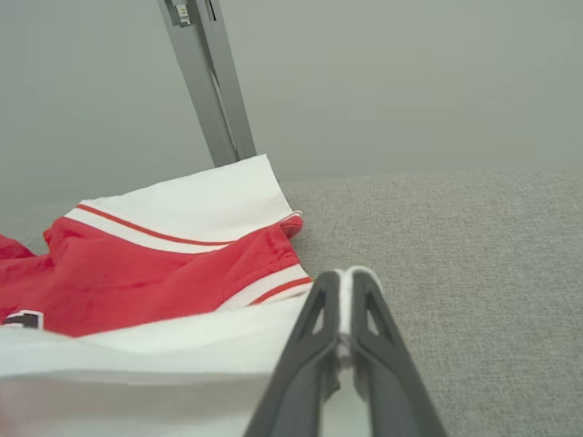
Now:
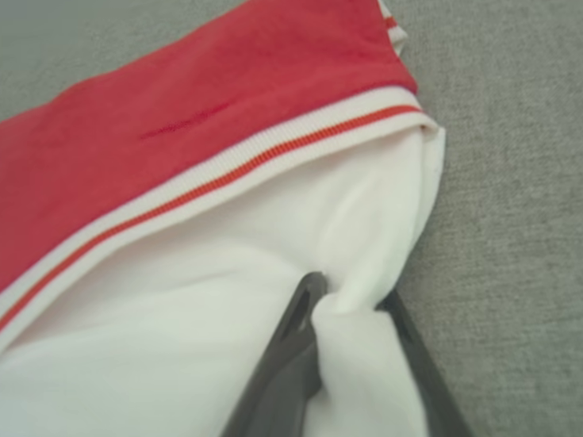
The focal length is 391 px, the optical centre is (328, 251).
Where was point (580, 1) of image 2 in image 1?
[464, 322]
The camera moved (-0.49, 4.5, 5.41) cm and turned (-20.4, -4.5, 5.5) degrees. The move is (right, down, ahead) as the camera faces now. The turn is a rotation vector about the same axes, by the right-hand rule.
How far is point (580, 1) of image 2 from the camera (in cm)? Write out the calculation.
In image 1: (464, 322)
Lens distortion: too large to triangulate
Depth by eye ≈ 12.8 cm
